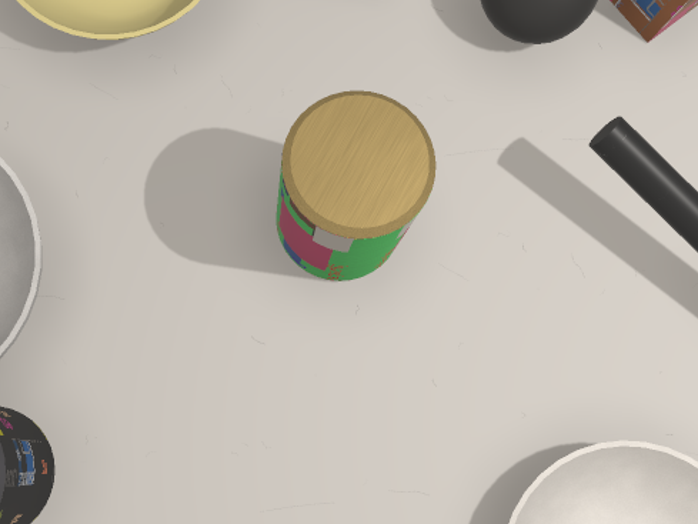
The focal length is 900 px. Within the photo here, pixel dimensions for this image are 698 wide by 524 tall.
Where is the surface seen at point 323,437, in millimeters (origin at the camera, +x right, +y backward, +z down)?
(-15, -506, 100)

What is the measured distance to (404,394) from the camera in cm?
51.6

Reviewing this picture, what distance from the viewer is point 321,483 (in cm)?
50.0

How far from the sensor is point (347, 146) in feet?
1.41

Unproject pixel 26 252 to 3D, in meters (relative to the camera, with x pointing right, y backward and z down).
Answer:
(-0.180, -0.487, -0.006)

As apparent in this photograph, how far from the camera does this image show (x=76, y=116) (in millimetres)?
532

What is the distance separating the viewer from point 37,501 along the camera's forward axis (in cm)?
45.4

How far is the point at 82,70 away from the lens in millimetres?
538

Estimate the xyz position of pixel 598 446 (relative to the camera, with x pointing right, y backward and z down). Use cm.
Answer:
(13.4, -49.3, 10.0)

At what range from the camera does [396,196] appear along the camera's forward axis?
0.43 meters

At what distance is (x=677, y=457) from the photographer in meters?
0.50

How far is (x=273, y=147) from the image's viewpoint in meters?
0.54
